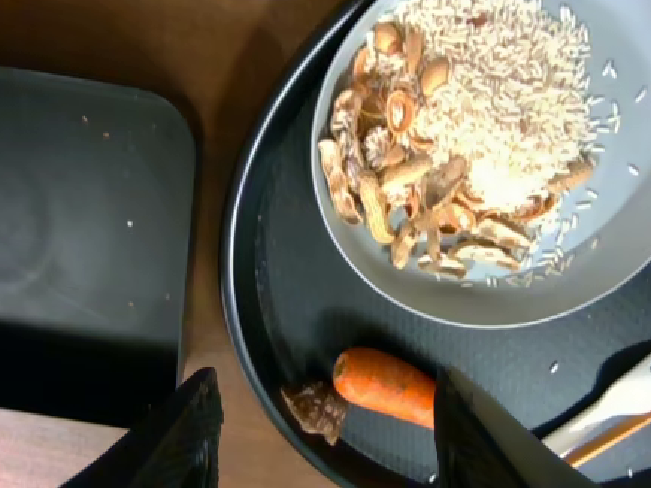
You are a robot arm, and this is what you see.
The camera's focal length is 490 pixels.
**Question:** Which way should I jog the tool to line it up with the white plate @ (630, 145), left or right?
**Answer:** right

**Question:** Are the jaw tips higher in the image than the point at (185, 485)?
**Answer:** yes

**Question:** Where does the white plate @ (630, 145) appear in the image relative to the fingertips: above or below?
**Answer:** above

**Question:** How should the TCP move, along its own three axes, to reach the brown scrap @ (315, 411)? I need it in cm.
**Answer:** 0.9 left, 15.2 down, 13.4 forward

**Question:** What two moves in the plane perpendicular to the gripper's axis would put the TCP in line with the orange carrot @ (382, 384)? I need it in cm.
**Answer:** 3.0 right, 13.2 down

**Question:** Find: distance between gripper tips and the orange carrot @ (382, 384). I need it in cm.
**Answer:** 19.0

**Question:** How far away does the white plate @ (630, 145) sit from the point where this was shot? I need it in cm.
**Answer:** 23.9

